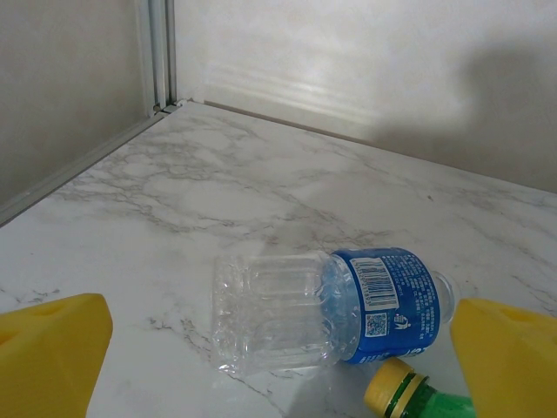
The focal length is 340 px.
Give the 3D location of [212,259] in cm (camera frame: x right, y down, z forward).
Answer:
(-4.8, 3.9, 25.6)

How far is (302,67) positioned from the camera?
1.494 feet

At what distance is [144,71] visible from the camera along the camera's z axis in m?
0.485

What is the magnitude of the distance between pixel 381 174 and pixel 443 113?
0.133m

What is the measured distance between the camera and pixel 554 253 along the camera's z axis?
32.0 cm

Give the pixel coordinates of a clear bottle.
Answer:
(287, 309)

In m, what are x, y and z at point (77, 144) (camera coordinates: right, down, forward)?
(-0.236, -0.074, 0.399)

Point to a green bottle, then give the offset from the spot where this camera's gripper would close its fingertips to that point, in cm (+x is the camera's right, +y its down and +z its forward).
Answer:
(409, 399), offset (6.1, 6.0, 6.3)

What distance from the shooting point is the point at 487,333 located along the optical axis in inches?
3.12

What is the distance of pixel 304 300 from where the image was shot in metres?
0.238

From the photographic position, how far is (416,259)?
0.630 feet

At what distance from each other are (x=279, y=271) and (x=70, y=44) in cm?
32.9

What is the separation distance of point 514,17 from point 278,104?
0.292 m

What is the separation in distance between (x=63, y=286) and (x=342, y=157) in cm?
31.3

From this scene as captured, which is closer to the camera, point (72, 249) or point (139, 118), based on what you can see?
point (72, 249)

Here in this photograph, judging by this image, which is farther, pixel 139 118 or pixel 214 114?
pixel 139 118

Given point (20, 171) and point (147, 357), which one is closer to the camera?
point (147, 357)

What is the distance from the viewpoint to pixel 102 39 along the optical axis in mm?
399

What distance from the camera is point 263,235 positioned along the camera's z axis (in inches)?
11.23
